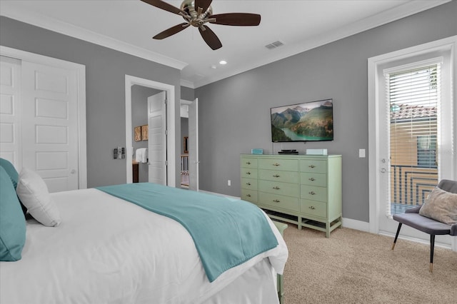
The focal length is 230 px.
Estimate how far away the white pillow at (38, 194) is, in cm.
120.6
